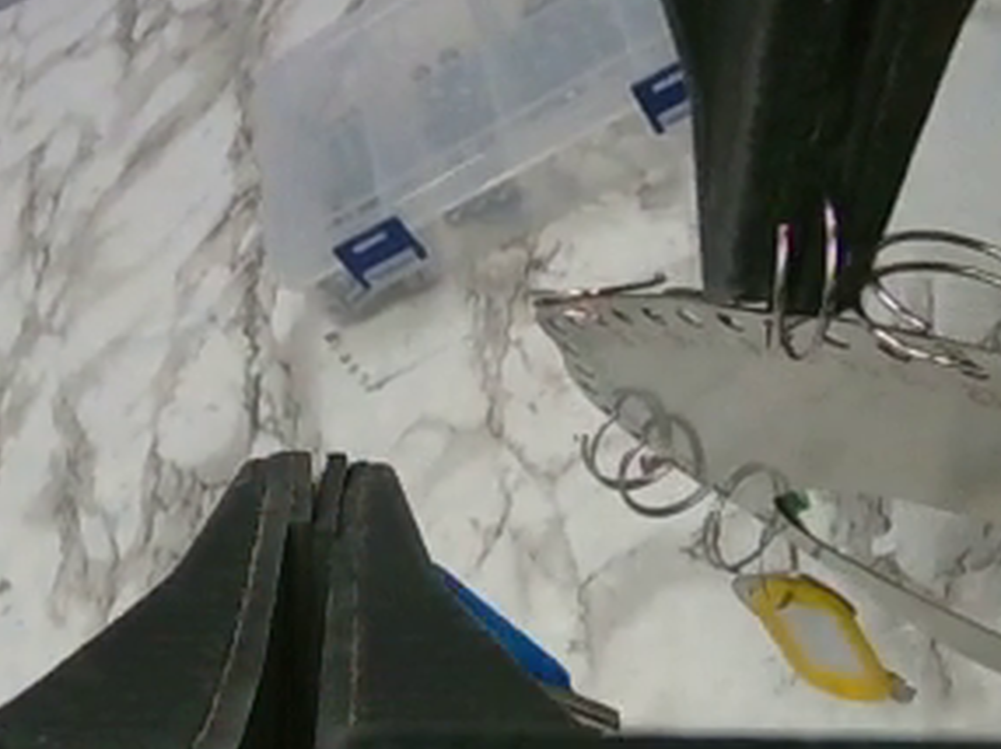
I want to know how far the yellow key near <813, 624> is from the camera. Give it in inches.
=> 14.0 inches
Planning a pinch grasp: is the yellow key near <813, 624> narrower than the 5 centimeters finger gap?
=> yes
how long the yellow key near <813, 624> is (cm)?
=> 3.9 centimeters
